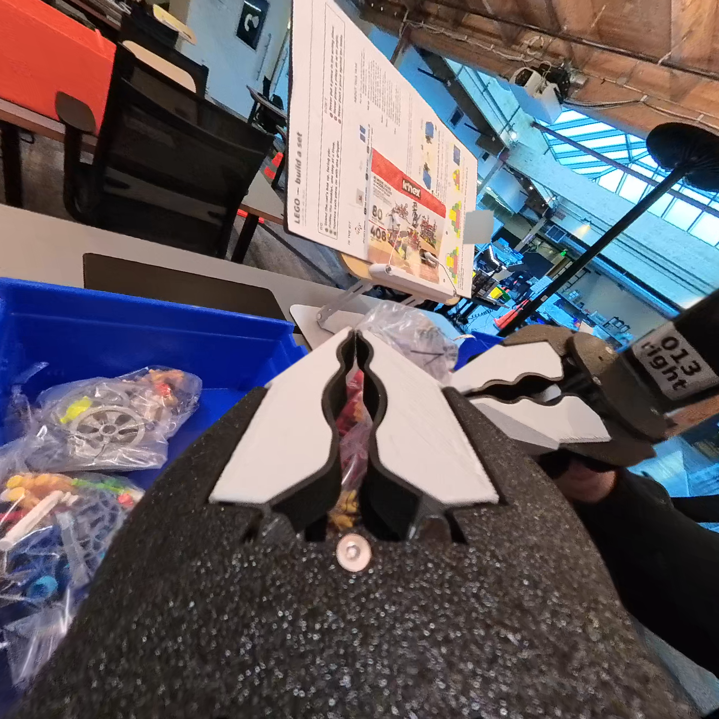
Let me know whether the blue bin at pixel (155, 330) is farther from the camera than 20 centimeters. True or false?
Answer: true
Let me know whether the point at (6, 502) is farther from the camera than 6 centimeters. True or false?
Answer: true
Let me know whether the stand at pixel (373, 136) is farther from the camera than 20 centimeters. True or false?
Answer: true
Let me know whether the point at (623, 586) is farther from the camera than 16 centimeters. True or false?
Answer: true
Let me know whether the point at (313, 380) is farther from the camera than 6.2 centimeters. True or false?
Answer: true
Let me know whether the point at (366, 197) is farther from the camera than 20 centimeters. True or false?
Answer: true
